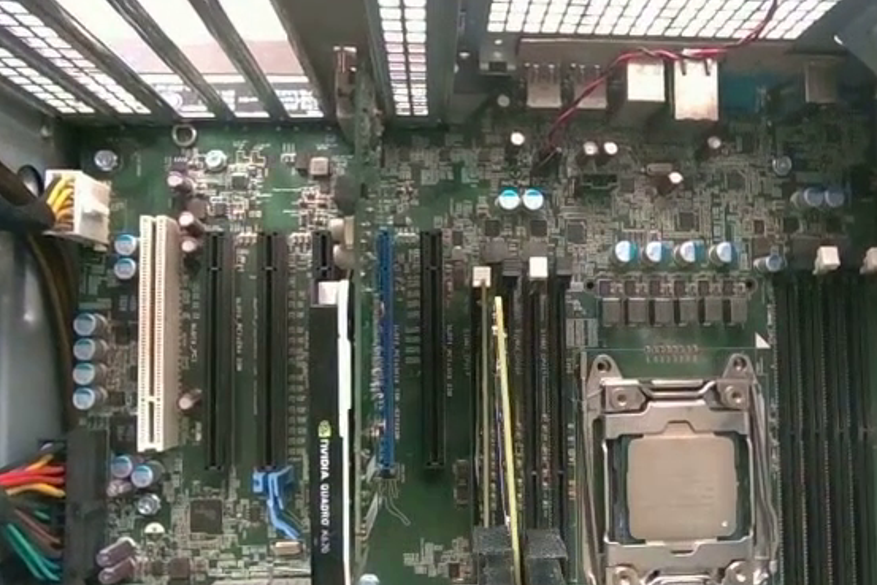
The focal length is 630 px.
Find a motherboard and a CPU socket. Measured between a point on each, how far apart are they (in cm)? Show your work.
Motherboard: at (291, 371), depth ≈ 24.1 cm
CPU socket: at (681, 520), depth ≈ 24.3 cm
Gap in the image plane ≈ 16.1 cm
Depth gap = 24.3 - 24.1 = 0.2 cm
Straight-line distance = sqrt(gap in the image plane^2 + depth gap^2) = sqrt(16.1^2 + 0.2^2) = 16.1 cm
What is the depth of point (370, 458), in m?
0.192
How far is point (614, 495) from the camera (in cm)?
24.6
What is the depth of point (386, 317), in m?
0.237
